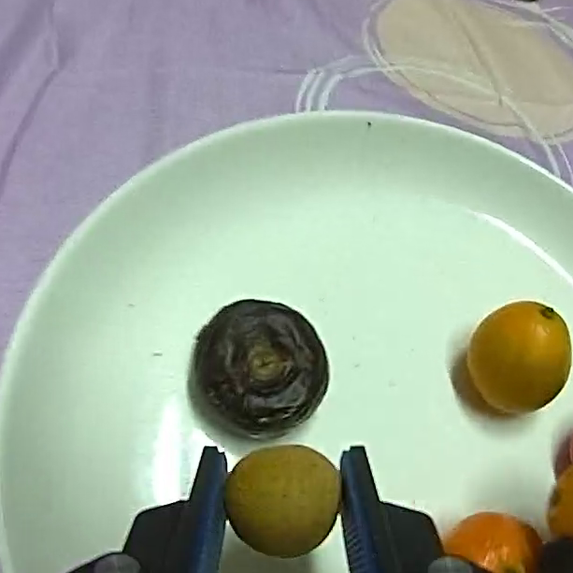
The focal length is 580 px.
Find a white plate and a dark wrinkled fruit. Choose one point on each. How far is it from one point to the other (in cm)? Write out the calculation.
White plate: pixel (375, 172), depth ≈ 21.8 cm
Dark wrinkled fruit: pixel (260, 365), depth ≈ 16.1 cm
Gap across the image ≈ 8.2 cm
Depth gap = 21.8 − 16.1 = 5.7 cm
Straight-line distance = √(gap across the image² + depth gap²) = √(8.2² + 5.7²) = 10.0 cm
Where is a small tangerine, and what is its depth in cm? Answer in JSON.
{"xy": [496, 551], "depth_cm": 13.7}
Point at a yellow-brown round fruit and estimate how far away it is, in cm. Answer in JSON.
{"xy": [283, 501], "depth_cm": 10.8}
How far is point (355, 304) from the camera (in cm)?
20.3
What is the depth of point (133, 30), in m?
0.280
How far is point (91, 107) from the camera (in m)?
0.241
